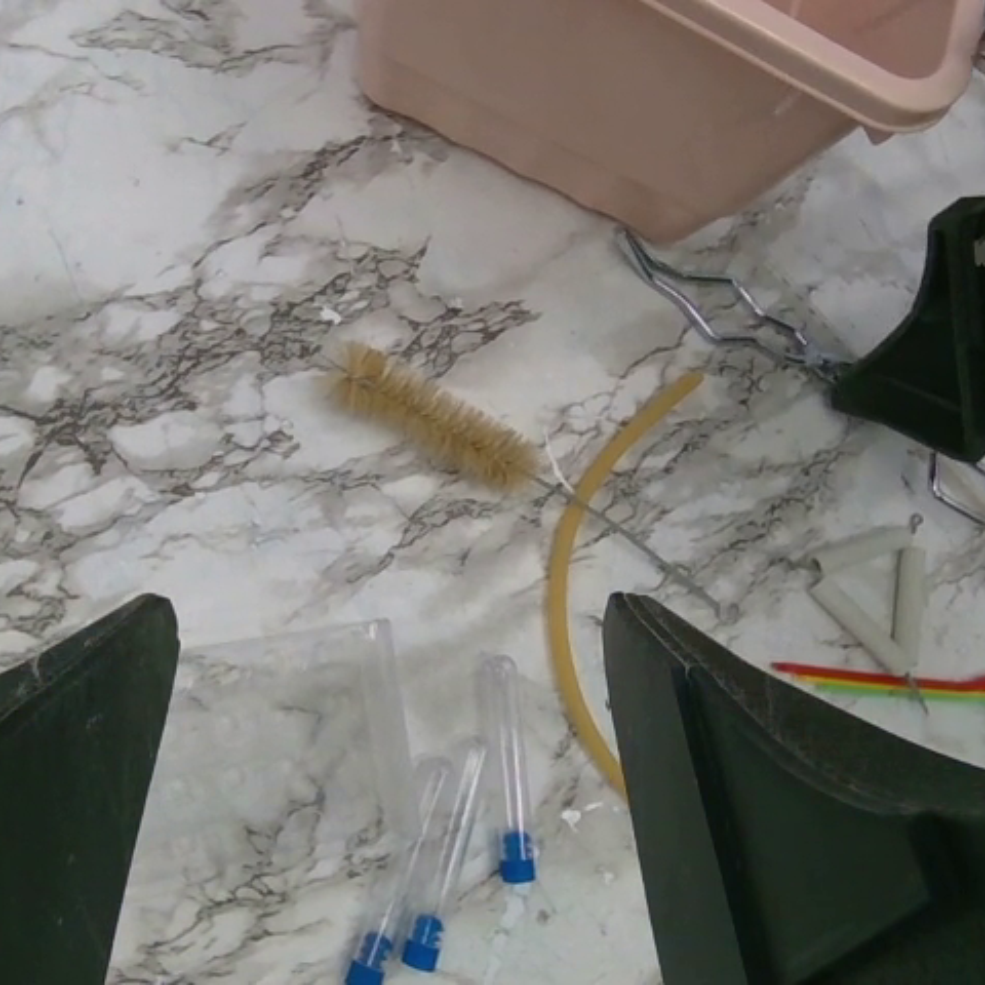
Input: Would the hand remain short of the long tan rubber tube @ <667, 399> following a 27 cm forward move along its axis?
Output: No.
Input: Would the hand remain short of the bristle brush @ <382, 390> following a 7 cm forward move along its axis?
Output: Yes.
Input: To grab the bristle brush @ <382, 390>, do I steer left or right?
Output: Left, judging by the image.
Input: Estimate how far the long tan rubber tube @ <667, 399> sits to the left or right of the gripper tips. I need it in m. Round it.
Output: Approximately 0.11 m to the right.
